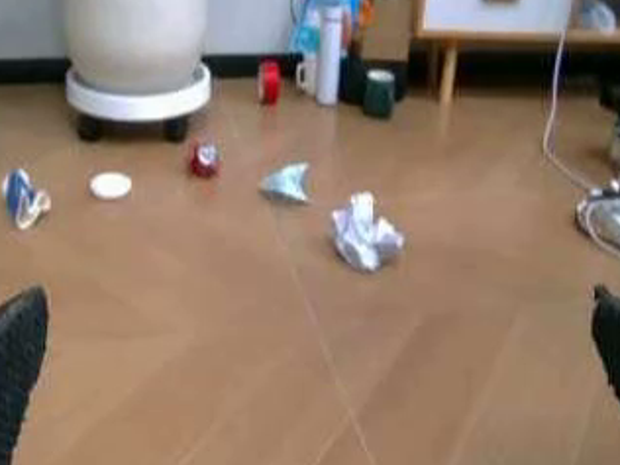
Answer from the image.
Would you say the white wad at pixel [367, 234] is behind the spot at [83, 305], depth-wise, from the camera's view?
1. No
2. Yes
2
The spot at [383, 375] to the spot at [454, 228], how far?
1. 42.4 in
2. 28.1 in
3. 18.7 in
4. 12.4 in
3
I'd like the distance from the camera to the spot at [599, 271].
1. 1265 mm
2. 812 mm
1
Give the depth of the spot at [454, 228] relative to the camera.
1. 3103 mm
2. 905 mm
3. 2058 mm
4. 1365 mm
4
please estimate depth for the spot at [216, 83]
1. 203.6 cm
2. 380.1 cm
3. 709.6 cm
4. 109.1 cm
1
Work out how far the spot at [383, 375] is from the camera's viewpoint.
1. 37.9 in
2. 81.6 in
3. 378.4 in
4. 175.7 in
1
